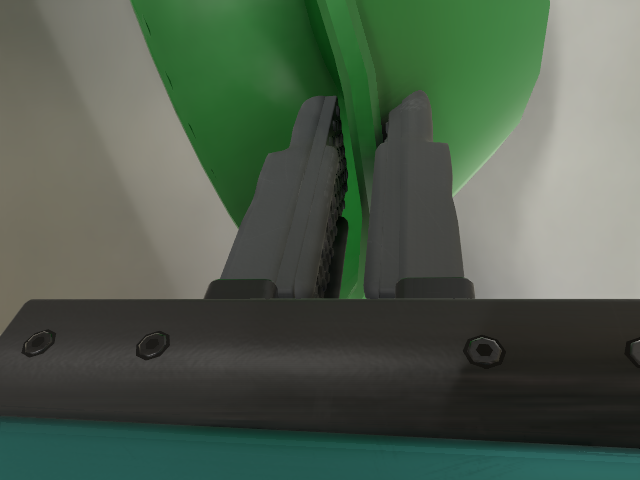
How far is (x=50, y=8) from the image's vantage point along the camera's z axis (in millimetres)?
340

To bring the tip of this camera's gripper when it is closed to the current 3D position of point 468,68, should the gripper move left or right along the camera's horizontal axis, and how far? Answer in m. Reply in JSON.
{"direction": "right", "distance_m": 0.030}

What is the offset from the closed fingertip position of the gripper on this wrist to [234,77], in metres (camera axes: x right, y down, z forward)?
(-0.071, -0.076, 0.182)

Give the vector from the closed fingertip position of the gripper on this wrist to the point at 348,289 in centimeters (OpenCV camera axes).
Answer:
(-0.2, 5.2, 6.8)

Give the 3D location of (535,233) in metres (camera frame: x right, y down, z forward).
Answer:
(0.146, -0.004, 0.341)

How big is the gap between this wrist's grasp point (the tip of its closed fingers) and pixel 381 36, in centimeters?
3.3

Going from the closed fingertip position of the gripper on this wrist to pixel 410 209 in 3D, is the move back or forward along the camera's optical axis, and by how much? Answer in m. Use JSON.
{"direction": "back", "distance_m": 0.053}

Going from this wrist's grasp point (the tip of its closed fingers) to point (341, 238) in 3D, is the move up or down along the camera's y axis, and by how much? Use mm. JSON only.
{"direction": "down", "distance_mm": 30}

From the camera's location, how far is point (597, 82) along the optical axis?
10.00 inches

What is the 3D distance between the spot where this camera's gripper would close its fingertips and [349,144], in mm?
177

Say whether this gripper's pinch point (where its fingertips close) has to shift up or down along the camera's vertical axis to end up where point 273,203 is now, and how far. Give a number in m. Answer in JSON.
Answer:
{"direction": "down", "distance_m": 0.023}

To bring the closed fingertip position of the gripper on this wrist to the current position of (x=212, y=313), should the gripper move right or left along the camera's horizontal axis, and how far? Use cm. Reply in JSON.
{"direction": "left", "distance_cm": 2.9}

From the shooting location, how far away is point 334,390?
0.195 ft

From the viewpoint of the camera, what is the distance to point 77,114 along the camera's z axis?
1.237 ft

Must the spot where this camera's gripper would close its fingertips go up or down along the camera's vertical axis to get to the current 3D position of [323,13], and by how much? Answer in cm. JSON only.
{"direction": "up", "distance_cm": 1.9}

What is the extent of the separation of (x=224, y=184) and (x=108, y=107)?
0.131m

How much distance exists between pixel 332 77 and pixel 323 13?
0.232m

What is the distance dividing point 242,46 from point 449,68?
0.218 m

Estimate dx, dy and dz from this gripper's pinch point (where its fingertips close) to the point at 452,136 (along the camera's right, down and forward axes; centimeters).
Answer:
(2.8, -0.2, 1.0)

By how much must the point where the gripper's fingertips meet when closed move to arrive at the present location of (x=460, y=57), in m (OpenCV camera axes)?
(0.027, -0.022, -0.004)
